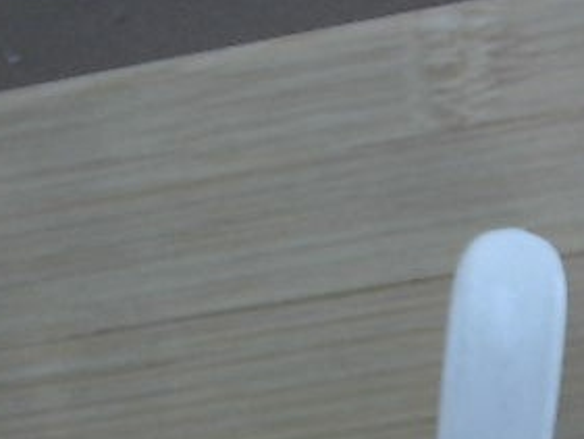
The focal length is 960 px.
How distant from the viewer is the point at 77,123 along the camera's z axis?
0.162 meters

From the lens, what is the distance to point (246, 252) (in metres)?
0.158

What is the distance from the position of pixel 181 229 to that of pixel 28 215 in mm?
26

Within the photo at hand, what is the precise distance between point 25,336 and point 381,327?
60 mm

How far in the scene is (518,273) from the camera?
141 mm

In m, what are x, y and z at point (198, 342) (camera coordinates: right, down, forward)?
(-0.015, 0.020, 0.162)

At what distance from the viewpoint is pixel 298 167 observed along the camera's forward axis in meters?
0.155

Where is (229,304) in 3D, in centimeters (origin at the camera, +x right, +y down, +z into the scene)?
(-1.0, 1.4, 16.0)

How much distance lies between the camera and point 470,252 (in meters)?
0.146

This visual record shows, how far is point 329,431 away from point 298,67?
0.194 ft

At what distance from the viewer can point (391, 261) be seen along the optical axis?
0.503 ft

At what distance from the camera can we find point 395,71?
0.492 feet

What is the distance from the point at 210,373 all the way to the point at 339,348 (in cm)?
2.2

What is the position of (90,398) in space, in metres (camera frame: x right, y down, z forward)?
(-0.033, 0.030, 0.167)

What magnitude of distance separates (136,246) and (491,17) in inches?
2.70

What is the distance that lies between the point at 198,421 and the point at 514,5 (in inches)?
3.34

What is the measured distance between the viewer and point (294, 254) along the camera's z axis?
0.514 feet

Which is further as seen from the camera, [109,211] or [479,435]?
[109,211]

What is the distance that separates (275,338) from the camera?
0.522 ft
